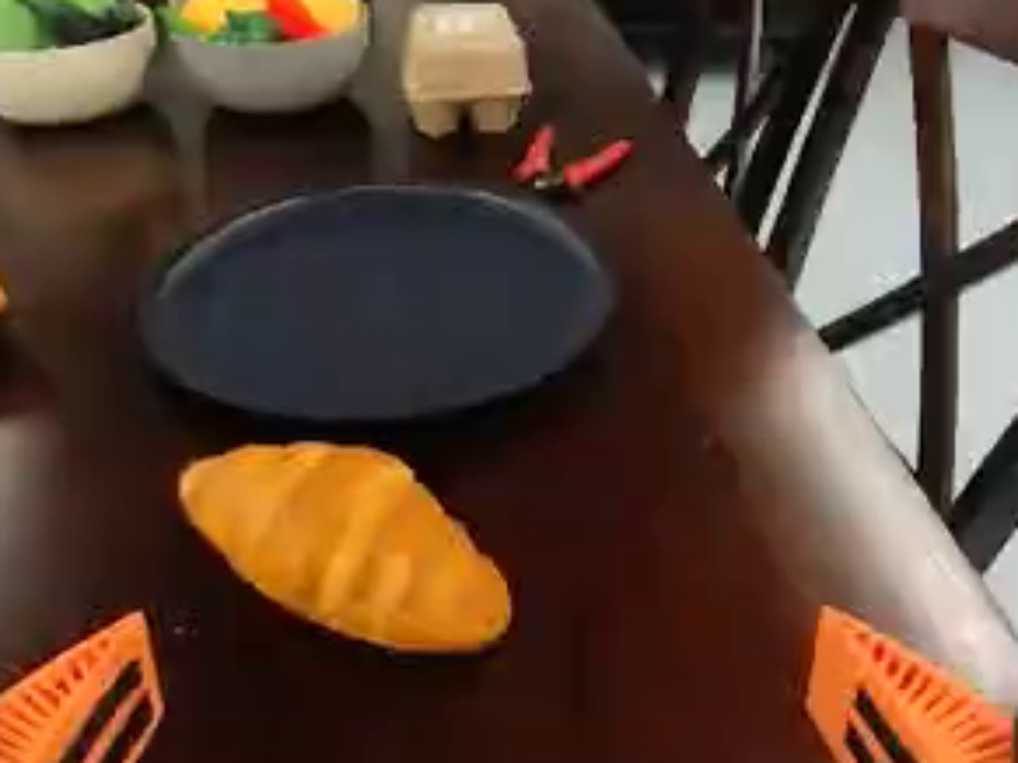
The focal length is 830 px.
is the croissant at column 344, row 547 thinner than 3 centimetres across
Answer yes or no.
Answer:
no
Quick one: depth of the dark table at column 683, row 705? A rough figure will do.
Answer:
Looks like 28 centimetres.
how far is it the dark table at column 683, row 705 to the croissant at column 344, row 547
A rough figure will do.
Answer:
Just about 13 centimetres.
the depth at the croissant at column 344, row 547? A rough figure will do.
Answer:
Around 28 centimetres.
